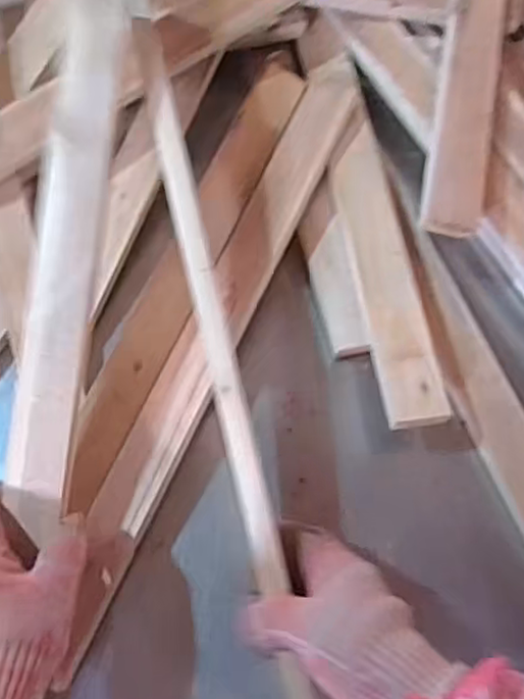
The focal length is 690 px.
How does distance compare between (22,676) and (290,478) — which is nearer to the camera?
(22,676)

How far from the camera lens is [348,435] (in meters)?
0.534

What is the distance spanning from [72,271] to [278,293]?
0.186 meters

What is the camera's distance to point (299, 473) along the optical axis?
52.4 centimetres

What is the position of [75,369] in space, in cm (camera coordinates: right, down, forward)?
(-11.9, 1.3, 43.5)

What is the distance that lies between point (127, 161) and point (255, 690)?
40.9cm

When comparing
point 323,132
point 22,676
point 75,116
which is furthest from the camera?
point 323,132

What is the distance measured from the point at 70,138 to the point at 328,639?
34.4 cm

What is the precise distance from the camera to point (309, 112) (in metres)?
0.576

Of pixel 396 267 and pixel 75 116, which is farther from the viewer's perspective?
pixel 396 267

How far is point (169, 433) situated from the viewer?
0.491 metres

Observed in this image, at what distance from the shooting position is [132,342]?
50.9 centimetres

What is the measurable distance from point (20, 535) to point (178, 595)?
0.410 feet

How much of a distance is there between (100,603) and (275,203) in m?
0.322

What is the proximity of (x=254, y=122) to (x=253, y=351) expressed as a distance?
0.190 m

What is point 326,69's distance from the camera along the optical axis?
1.998ft

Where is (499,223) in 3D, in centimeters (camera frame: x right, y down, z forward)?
(18.3, -9.7, 55.1)

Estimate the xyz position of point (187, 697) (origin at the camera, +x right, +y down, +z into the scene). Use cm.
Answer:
(-5.1, 23.9, 46.6)

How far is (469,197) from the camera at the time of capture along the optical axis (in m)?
0.520

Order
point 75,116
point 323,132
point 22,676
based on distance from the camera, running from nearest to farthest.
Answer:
point 22,676
point 75,116
point 323,132

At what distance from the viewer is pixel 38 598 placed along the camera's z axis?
1.261 ft

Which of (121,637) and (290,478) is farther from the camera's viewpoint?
(290,478)

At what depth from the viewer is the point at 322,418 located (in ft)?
1.765
